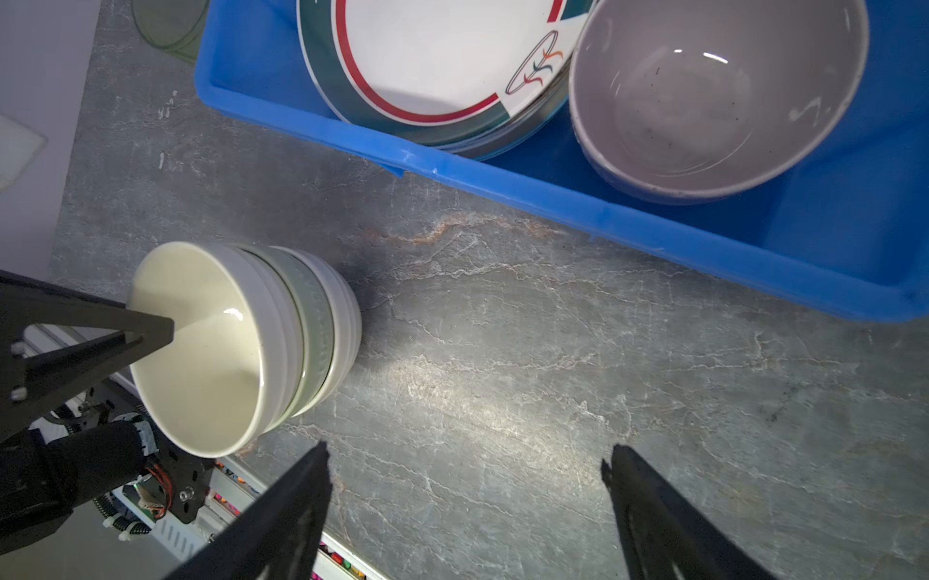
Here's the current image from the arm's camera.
If this photo were flipped horizontally, which side would the lilac bowl located at (704, 100) be on, left or right?
[1] right
[2] left
[2]
Which side of the top cream bowl located at (202, 341) do I nudge, right or left, so it ends up closer to the middle of the image?
[1] right
[2] left
[2]
